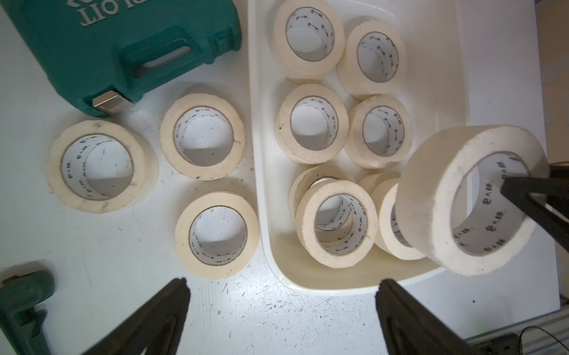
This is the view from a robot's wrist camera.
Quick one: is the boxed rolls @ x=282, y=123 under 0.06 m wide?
No.
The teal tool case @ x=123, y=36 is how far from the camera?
It's roughly 0.246 m from the lens.
